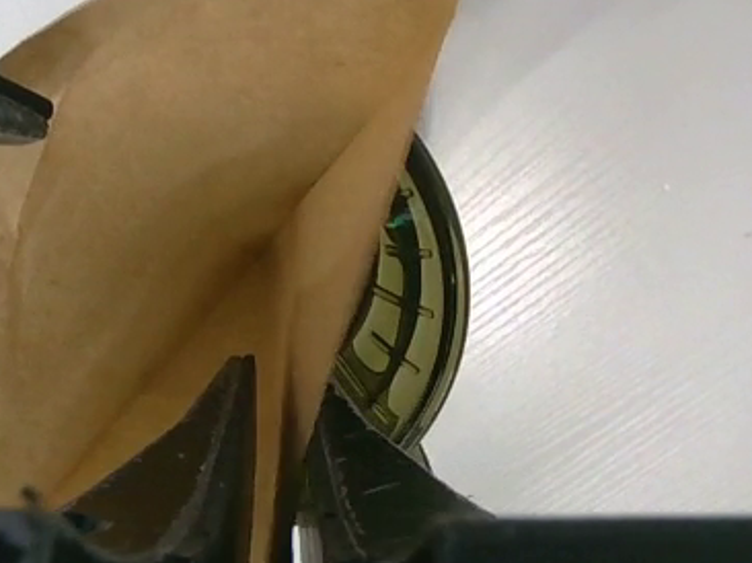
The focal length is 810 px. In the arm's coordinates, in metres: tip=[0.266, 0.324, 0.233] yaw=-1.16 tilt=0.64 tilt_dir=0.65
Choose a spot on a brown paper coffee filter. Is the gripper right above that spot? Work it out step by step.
Brown paper coffee filter: at (7, 395)
Where the gripper would land: (353, 190)
Error right in the image ≈ -0.048 m
Error up in the image ≈ -0.004 m
Image right, in the arm's axes = (cos(yaw), sin(yaw)) = (cos(-1.16), sin(-1.16)) = (0.399, -0.917)
Image up, in the arm's axes = (-sin(yaw), cos(yaw)) = (0.917, 0.399)
Move = error right × image right + error up × image up = -0.048 × (0.399, -0.917) + (-0.004) × (0.917, 0.399) = (-0.023, 0.042) m
Goal = tip + move = (0.266, 0.324) + (-0.023, 0.042) = (0.243, 0.366) m
Length of the move = √((-0.023)² + 0.042²) = 0.048 m
Lined up (within 0.02 m)? 0.048 ≥ 0.02, so no
